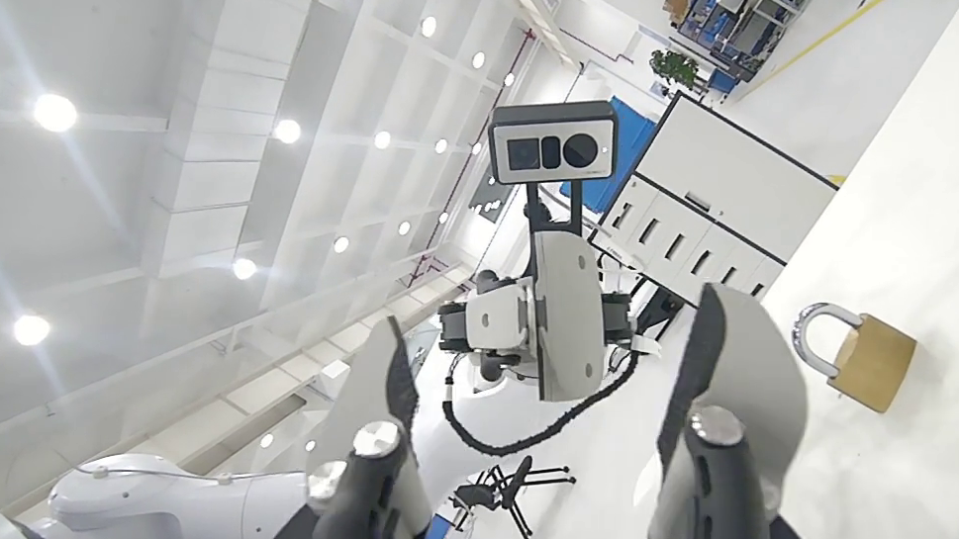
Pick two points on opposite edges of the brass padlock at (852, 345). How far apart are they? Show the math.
True size ≈ 4.7 cm
Edge pixels: (830, 385), (869, 316)
Size in the image = √((869 - 830)² + (385 - 316)²) = 79 px
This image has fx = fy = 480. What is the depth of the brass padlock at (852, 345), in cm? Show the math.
Depth = focal length × true size / size in the image = 480 × 4.7 / 79 = 28.6 cm
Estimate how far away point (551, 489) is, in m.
3.691
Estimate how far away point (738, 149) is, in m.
1.802
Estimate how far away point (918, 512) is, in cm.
22.0
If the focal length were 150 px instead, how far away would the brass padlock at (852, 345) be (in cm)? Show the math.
Depth = focal length × true size / size in the image = 150 × 4.7 / 79 = 8.9 cm
